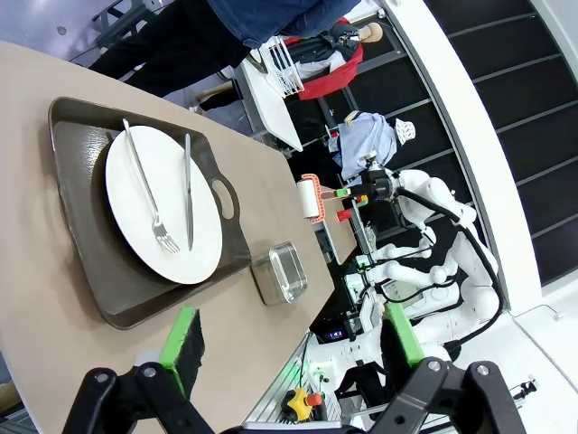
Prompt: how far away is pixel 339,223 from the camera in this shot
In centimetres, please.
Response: 257.9 centimetres

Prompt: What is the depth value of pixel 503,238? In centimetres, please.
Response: 398.1 centimetres

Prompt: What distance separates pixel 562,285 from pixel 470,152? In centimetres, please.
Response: 255.6 centimetres

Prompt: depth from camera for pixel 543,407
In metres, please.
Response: 2.005 metres

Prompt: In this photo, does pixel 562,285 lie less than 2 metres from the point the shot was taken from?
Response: no

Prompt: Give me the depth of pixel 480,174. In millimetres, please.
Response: 3995 millimetres

